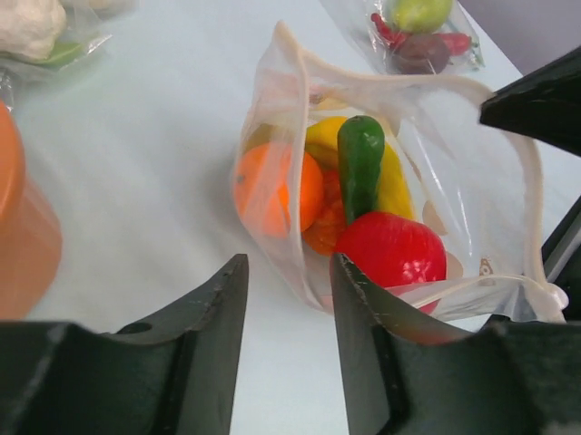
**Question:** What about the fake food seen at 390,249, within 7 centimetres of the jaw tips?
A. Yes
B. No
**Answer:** B.

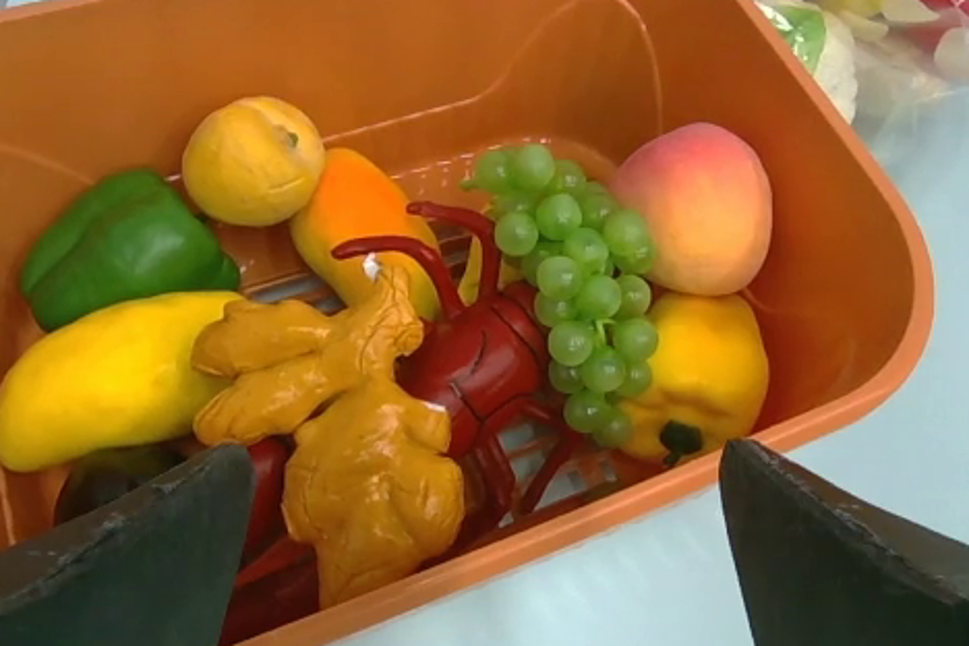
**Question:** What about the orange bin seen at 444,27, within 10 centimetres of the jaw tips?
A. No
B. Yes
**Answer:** A.

